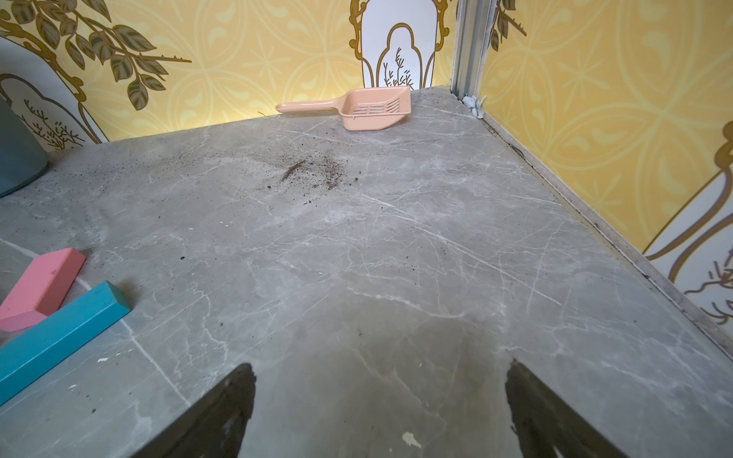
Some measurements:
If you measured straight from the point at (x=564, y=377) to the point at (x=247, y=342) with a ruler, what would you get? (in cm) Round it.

20cm

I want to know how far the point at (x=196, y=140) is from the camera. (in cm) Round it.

39cm

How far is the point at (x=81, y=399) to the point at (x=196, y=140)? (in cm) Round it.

33cm

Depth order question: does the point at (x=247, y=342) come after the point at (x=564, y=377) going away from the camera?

yes

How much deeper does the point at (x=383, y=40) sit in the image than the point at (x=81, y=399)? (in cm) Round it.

25cm

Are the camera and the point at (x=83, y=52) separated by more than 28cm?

yes

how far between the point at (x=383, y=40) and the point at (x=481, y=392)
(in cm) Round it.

45cm

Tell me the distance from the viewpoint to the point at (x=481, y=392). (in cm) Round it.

15cm

